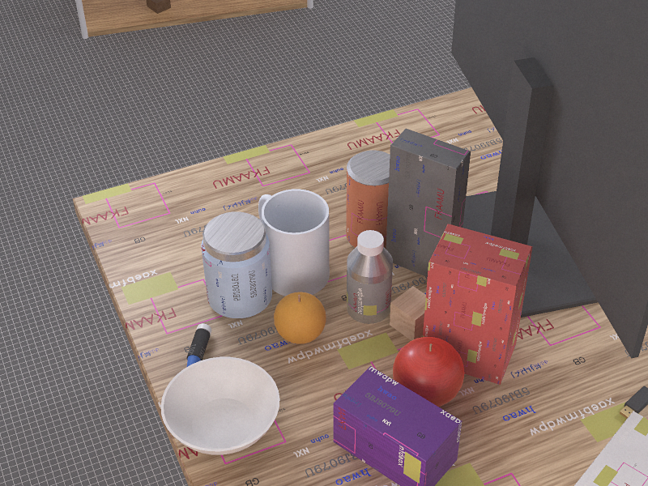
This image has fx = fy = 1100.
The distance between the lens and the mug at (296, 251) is 1.30 meters.
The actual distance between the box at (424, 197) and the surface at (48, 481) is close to 0.96 meters.
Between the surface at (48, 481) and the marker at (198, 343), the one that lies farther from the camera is the surface at (48, 481).
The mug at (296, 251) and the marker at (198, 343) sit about 0.16 meters from each other.
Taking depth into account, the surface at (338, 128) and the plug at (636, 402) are 0.61 meters apart.
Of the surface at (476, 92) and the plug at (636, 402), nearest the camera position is the plug at (636, 402).
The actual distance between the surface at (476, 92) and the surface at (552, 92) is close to 0.26 meters.
